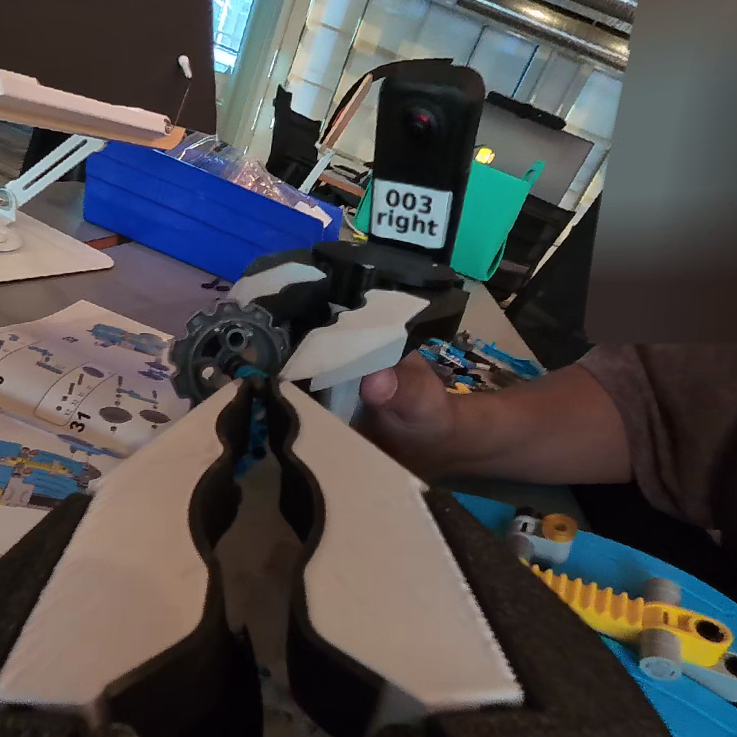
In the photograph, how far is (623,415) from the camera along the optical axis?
42.9cm

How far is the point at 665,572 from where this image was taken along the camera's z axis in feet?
0.512

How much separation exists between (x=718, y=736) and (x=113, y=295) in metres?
0.471

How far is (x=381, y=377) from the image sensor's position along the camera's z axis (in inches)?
9.42

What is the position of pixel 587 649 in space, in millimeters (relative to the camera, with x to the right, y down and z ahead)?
(26, 36, 72)

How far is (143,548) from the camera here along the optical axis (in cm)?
7.5

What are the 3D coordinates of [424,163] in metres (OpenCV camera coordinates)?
(0.020, -0.091, 0.280)

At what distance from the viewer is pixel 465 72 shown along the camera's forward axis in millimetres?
268

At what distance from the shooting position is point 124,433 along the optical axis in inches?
10.70

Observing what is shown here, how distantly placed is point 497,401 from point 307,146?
3.327 m

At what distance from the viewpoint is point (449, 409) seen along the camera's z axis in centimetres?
34.0

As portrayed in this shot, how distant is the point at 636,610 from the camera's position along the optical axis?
136mm

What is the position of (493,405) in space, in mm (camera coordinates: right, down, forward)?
(76, 29, 389)

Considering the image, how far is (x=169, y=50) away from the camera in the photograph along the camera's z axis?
19.80 inches
